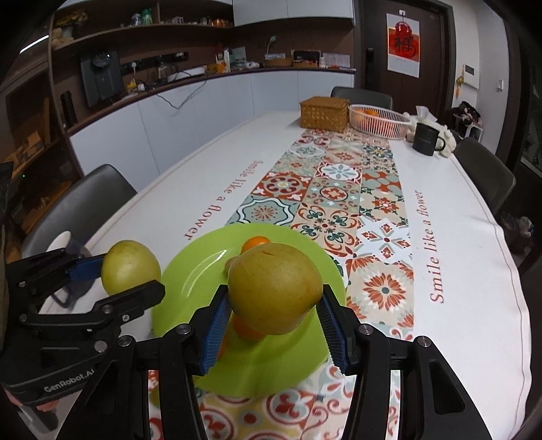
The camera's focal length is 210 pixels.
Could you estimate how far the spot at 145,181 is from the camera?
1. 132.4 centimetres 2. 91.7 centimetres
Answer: 2
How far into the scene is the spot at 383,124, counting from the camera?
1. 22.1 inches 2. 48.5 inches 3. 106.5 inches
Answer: 1
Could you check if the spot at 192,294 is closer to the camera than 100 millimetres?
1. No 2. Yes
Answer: 1
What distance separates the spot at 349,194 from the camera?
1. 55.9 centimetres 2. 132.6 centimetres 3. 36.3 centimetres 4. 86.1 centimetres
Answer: 3
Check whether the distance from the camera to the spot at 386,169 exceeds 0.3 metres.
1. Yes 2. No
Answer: 1
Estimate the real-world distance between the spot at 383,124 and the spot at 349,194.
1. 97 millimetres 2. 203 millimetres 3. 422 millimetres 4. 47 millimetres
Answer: 3
